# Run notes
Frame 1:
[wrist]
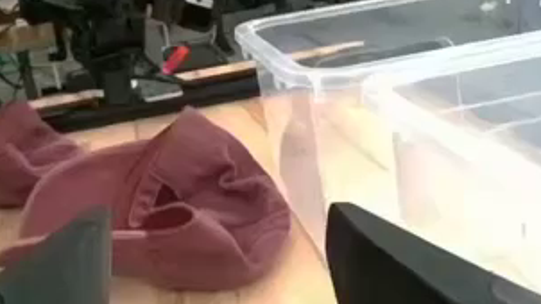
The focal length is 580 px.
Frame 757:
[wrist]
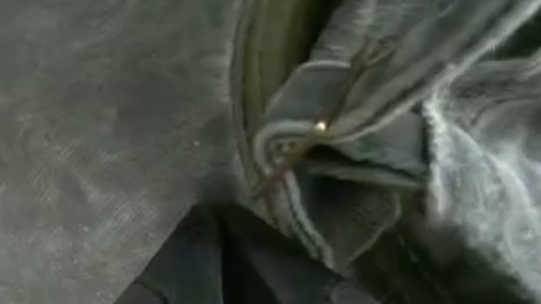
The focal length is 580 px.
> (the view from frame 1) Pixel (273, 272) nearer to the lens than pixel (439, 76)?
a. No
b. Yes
a. No
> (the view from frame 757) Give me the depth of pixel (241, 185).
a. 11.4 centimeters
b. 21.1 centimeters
a. 11.4 centimeters
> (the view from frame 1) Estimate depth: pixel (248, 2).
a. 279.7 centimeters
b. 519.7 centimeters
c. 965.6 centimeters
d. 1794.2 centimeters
b. 519.7 centimeters
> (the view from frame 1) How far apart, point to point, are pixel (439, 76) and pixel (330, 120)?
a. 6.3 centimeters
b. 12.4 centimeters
a. 6.3 centimeters
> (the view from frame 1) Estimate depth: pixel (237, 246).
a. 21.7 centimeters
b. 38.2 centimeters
b. 38.2 centimeters
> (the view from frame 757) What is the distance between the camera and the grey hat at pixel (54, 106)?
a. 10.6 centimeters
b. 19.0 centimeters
a. 10.6 centimeters
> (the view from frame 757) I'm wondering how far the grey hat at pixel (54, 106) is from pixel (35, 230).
2.7 centimeters.
